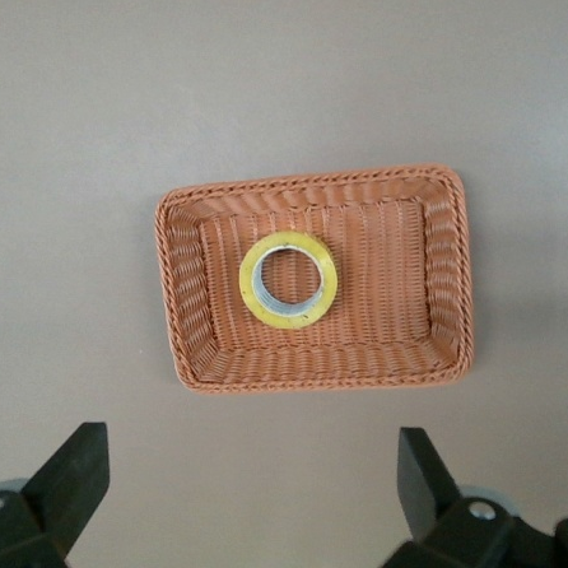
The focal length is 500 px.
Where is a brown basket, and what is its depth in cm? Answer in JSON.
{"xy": [392, 224], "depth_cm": 59.4}
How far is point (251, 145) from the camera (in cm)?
60.7
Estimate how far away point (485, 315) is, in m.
0.601
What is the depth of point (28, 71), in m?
0.626
